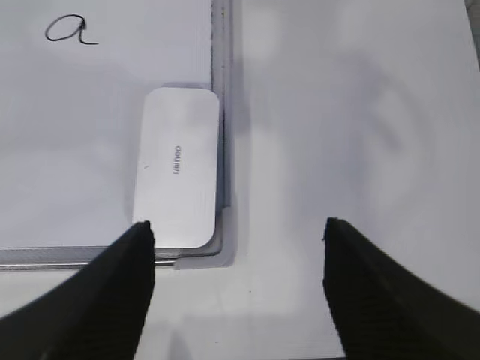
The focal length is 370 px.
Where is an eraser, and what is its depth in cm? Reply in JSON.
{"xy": [178, 166], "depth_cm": 29.2}
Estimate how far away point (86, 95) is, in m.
0.329
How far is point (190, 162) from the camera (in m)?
0.293
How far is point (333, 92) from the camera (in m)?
0.351
